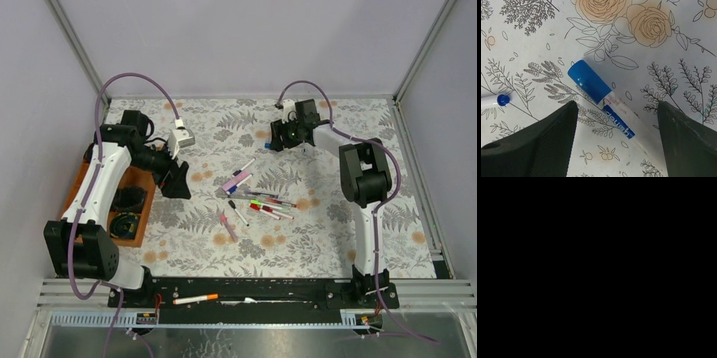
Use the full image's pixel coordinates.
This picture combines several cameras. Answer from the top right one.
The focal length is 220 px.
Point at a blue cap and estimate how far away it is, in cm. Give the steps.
Position in the image: (586, 79)
Edges: (573, 65), (604, 97)
Apparent size = sqrt((604 - 573)^2 + (97 - 65)^2) = 45 px
Physical size ≈ 3.2 cm
Distance = focal length * physical size / apparent size = 220 * 3.2 / 45 = 15.6 cm
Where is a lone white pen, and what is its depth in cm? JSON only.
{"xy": [620, 116], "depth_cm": 15.0}
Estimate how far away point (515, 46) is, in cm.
17.5
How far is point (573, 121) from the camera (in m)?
0.134
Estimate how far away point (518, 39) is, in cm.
17.3
